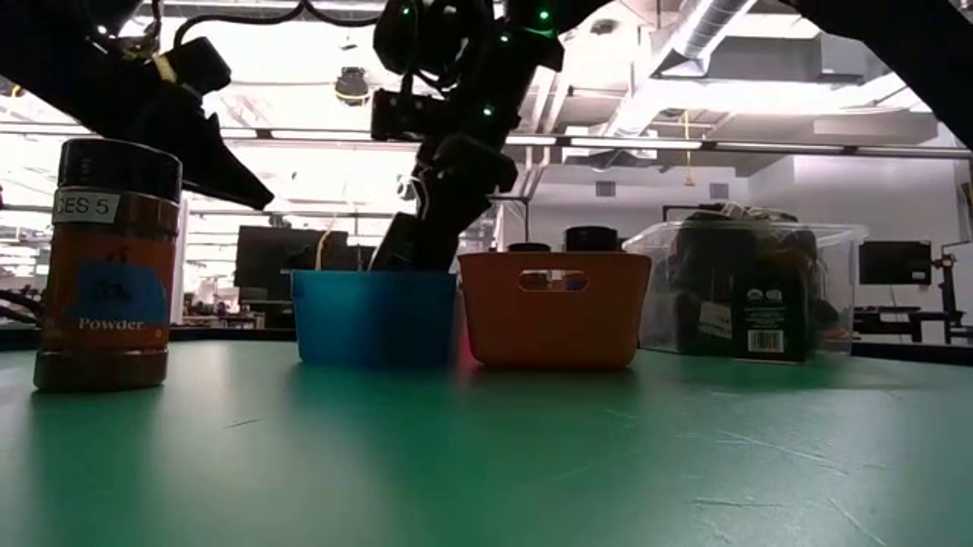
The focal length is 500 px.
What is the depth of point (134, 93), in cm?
37.6
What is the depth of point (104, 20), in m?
0.365
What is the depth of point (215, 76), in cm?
42.1
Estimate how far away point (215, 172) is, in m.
0.391
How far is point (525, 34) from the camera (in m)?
0.391
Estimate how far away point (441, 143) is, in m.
0.324
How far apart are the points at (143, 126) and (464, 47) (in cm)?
24.6
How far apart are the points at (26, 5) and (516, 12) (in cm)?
35.7
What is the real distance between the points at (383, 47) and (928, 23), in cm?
42.4
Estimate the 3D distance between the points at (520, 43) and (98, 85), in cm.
31.7
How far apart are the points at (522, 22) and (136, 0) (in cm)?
30.1
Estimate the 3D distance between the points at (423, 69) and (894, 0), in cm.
36.6
